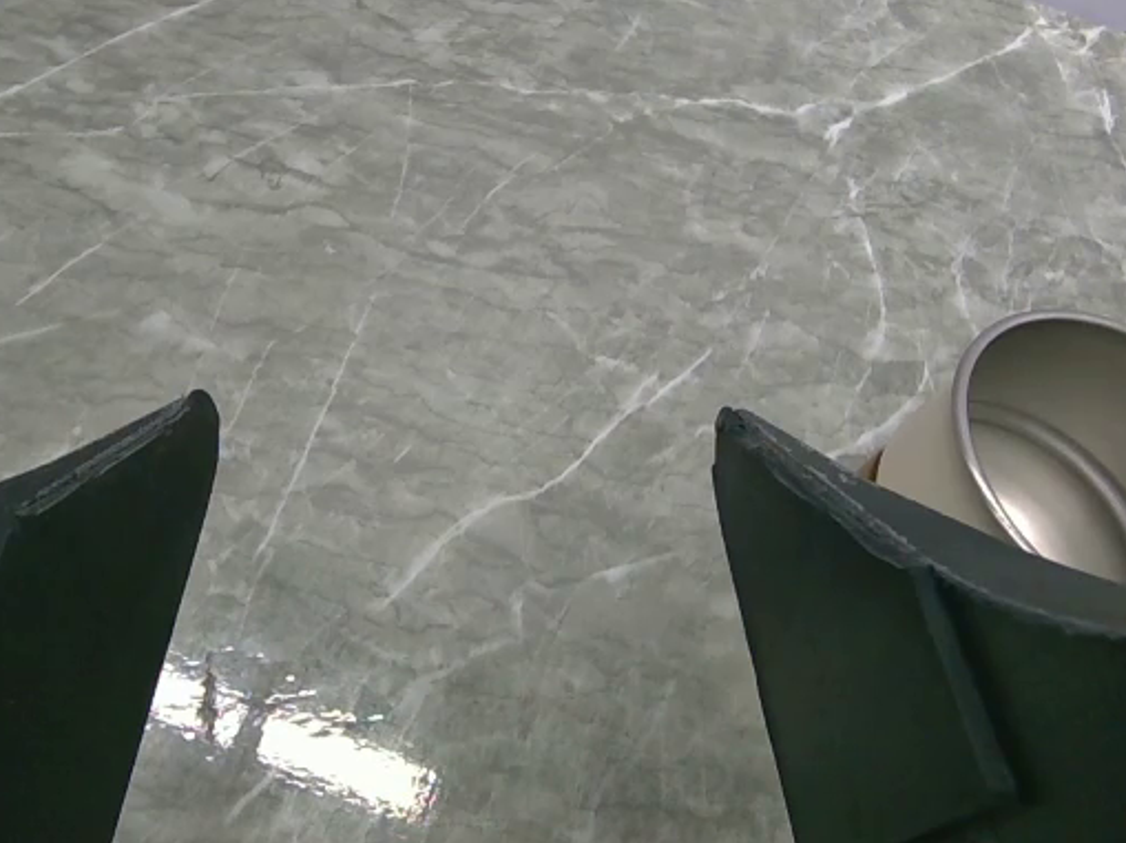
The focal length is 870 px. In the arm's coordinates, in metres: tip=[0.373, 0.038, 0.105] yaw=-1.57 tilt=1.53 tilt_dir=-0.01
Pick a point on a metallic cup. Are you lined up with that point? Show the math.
Metallic cup: pixel (1062, 441)
Where the gripper would land if lowered vertically: (414, 601)
Offset right in the picture ≈ 0.164 m
Offset up in the picture ≈ 0.036 m
Picture right, in the arm's axes = (cos(yaw), sin(yaw)) = (cos(-1.57), sin(-1.57)) = (0.001, -1.000)
Picture up, in the arm's axes = (-sin(yaw), cos(yaw)) = (1.000, 0.001)
Move = offset right · picture right + offset up · picture up = 0.164 · (0.001, -1.000) + 0.036 · (1.000, 0.001) = (0.036, -0.164) m
New position = tip + move = (0.373, 0.038) + (0.036, -0.164) = (0.409, -0.126) m
Length of the move = √(0.036² + (-0.164)²) = 0.168 m
Lined up (within 0.02 m)? 0.168 ≥ 0.02, so no
